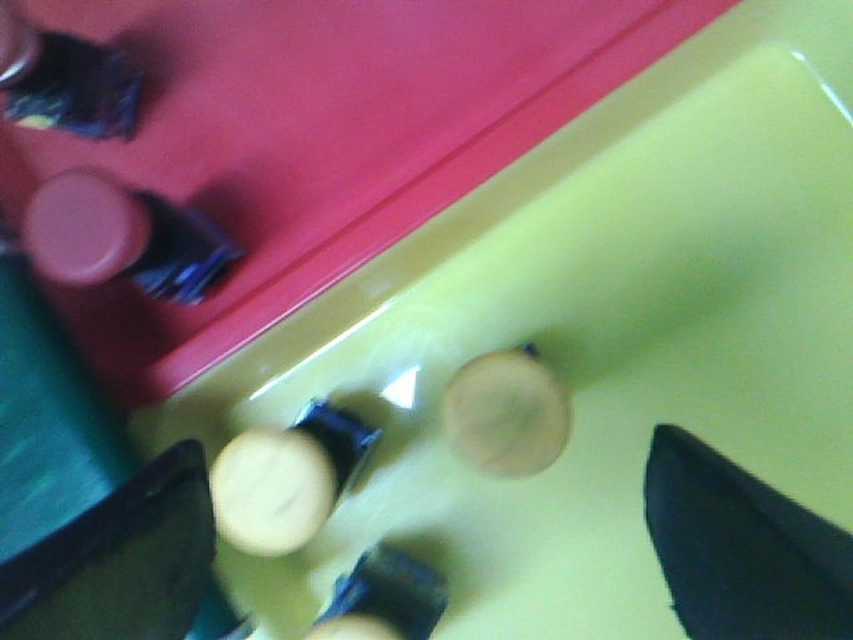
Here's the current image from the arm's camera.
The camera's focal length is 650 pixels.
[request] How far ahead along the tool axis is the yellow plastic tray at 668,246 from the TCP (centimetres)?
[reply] approx. 15.7 centimetres
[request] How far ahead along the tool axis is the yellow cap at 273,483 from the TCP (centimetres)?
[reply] approx. 7.0 centimetres
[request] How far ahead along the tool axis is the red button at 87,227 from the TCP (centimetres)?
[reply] approx. 10.7 centimetres
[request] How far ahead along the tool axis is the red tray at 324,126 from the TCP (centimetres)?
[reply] approx. 19.2 centimetres
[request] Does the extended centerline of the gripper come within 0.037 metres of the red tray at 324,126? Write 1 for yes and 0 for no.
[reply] 0
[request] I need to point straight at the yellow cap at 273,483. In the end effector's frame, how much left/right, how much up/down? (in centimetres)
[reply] 4.8 centimetres left, 5.0 centimetres down
